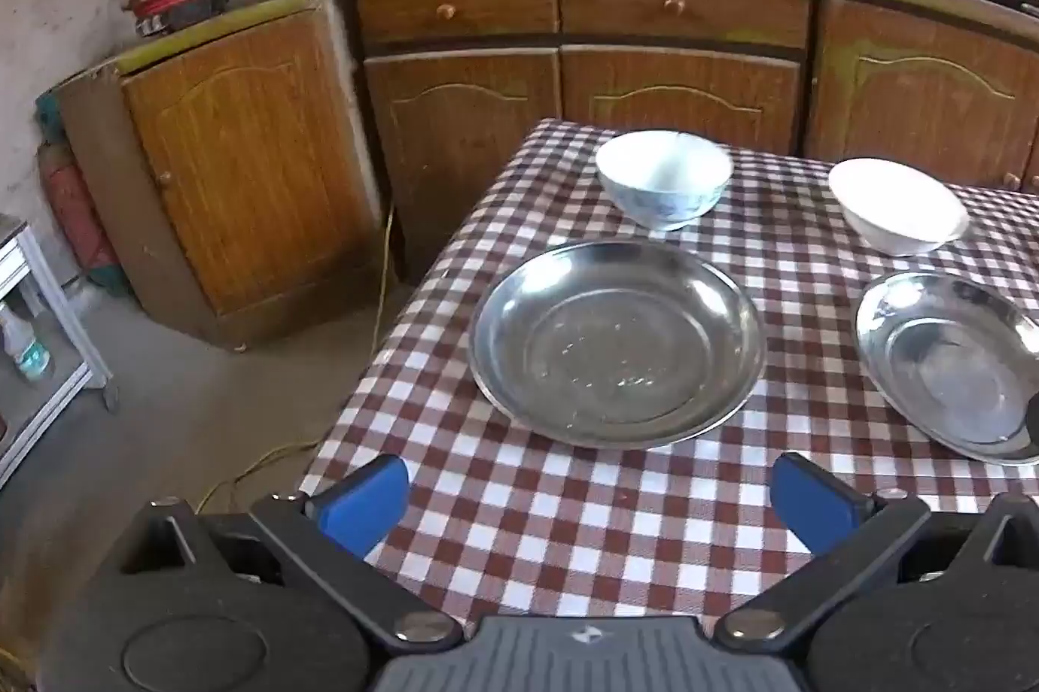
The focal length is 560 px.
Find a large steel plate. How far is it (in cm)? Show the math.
Location: (617, 341)
Edge pixels: (467, 343), (763, 343)
Apparent span = 763 − 467 = 296 px
True span ≈ 21.1 cm
Depth = focal length × true span ÷ apparent span = 560 × 21.1 ÷ 296 = 39.9 cm
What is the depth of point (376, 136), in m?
1.003
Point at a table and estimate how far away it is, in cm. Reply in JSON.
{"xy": [565, 541], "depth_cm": 30.9}
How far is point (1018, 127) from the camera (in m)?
0.633
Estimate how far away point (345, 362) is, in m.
1.044
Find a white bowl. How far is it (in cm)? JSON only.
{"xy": [897, 206], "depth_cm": 53.4}
